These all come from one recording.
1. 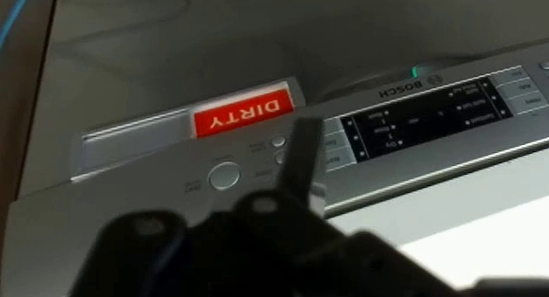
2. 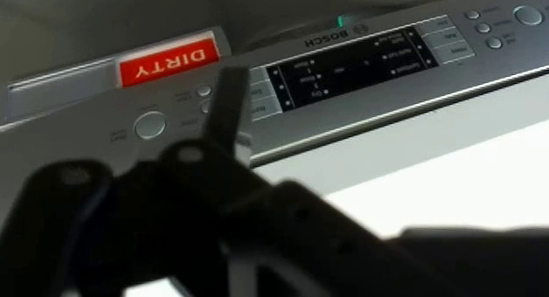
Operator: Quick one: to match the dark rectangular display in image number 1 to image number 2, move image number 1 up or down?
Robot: Up.
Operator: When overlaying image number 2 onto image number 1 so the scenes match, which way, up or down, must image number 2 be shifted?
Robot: Down.
